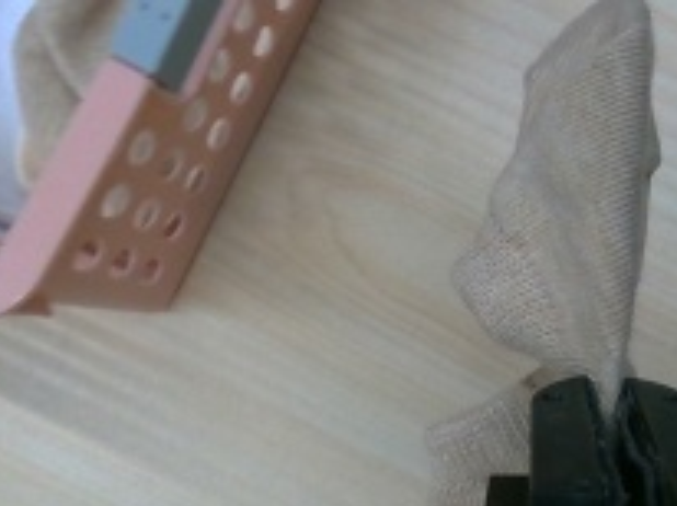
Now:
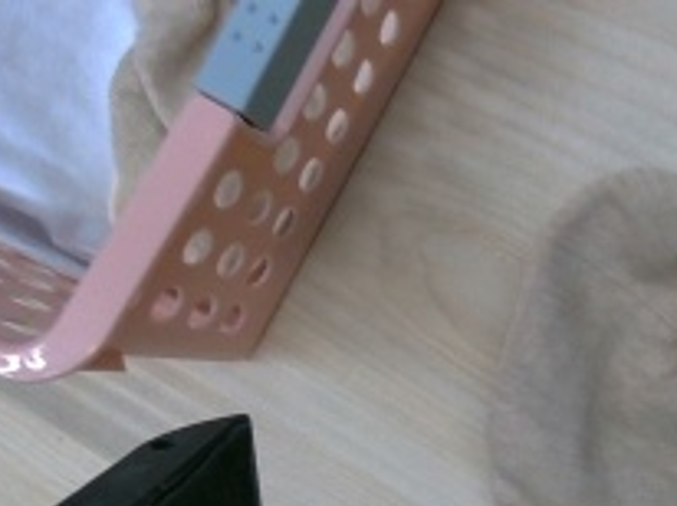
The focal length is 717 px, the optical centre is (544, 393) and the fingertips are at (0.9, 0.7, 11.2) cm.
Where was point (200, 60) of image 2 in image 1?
[105, 24]
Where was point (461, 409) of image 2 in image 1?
[371, 348]
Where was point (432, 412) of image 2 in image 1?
[344, 352]
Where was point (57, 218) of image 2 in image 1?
out of view
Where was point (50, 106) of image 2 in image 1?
out of view
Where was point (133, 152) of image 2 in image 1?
[40, 112]
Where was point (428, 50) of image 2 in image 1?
[324, 17]
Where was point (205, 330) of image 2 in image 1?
[124, 281]
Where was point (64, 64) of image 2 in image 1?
out of view
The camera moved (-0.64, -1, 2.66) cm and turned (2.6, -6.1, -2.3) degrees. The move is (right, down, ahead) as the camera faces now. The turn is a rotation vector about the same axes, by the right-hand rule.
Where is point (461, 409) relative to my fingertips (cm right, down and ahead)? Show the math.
In image 1: (371, 348)
Lens distortion: small
Corrected for the turn = (371, 348) rotated by (-2.6, 6.1, 2.3) degrees = (452, 376)
Disparity in y = 376 − 409 = -33 px
Pixels from centre = 376 − 393 = -17 px
Depth = (focal length × move down − pixels from centre × move ahead) ÷ disparity = (717 × (-1) − (-17) × 2.66) ÷ (-33) = (-717 − (-45.22)) ÷ (-33) = -671.78 ÷ (-33) = 20.4 cm
Right of the camera = (x − centre x) × depth ÷ focal length = (461 − 544) × 20.4 ÷ 717 = -2.4 cm
Down from the camera = (y − centre y) × depth ÷ focal length = (409 − 393) × 20.4 ÷ 717 = 0.5 cm
From the fingertips = (right, down, depth) − fingertips = (-2.4, 0.5, 20.4) − (0.9, 0.7, 11.2) = (-3.3, -0.2, 9.2) cm
Between the fingers? no
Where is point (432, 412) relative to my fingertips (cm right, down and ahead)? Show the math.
In image 1: (344, 352)
Lens distortion: small
Corrected for the turn = (344, 352) rotated by (-2.6, 6.1, 2.3) degrees = (426, 379)
Disparity in y = 379 − 412 = -33 px
Pixels from centre = 379 − 393 = -14 px
Depth = (focal length × move down − pixels from centre × move ahead) ÷ disparity = (717 × (-1) − (-14) × 2.66) ÷ (-33) = (-717 − (-37.24)) ÷ (-33) = -679.76 ÷ (-33) = 20.6 cm
Right of the camera = (x − centre x) × depth ÷ focal length = (432 − 544) × 20.6 ÷ 717 = -3.2 cm
Down from the camera = (y − centre y) × depth ÷ focal length = (412 − 393) × 20.6 ÷ 717 = 0.5 cm
From the fingertips = (right, down, depth) − fingertips = (-3.2, 0.5, 20.6) − (0.9, 0.7, 11.2) = (-4.1, -0.2, 9.4) cm
Between the fingers? no
